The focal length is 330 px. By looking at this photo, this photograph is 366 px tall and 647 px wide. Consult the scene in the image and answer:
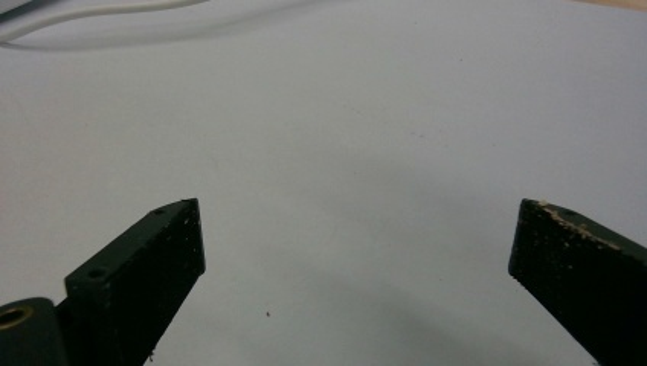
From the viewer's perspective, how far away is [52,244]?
0.149m

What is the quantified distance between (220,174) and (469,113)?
146mm

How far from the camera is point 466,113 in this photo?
19.6 centimetres

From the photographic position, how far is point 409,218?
152mm

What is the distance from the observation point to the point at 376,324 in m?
0.124

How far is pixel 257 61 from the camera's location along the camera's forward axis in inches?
9.41

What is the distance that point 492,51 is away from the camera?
239 millimetres

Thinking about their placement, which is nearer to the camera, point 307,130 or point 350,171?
point 350,171

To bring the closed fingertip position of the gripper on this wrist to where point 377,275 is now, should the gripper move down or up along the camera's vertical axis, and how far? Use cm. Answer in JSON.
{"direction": "down", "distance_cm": 3.1}

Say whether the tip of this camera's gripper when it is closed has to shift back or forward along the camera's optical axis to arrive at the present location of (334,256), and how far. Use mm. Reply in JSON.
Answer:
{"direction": "forward", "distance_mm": 29}

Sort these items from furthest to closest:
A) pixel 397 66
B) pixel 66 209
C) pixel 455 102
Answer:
pixel 397 66
pixel 455 102
pixel 66 209

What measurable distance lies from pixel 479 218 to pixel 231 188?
119 millimetres

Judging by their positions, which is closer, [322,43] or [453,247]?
[453,247]

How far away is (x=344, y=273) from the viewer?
13.7 centimetres

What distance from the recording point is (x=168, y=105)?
0.210 m

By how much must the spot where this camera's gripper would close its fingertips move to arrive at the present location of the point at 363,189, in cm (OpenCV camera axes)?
(1.1, -0.3, 5.0)

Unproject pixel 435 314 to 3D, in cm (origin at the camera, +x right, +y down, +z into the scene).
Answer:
(4.3, 5.0, 12.5)

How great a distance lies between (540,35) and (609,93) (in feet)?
0.244

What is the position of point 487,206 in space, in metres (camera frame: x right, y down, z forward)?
(0.077, 0.011, 0.154)

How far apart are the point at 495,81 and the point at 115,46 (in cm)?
28.4

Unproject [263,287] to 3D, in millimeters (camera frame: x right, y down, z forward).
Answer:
(-24, 42, 134)

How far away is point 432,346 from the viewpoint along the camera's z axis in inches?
4.66

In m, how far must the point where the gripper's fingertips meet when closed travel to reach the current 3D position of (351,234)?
0.039

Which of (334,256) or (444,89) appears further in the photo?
(444,89)

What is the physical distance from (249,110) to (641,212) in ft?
0.674

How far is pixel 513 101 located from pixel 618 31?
0.136 meters

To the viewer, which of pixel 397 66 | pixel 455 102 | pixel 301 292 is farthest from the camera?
pixel 397 66
